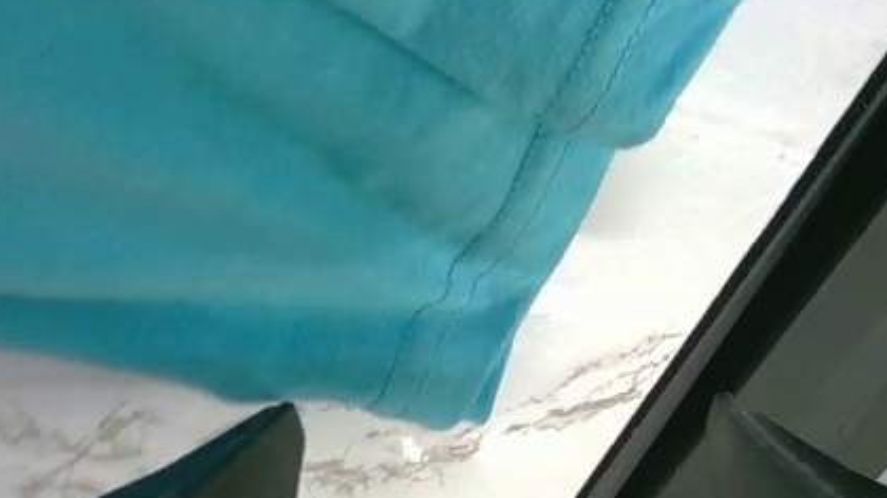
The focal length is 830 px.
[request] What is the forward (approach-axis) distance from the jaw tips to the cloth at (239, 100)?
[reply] About 1 centimetre along the axis.
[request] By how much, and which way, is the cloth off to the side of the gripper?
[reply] It comes to 3 centimetres to the left.
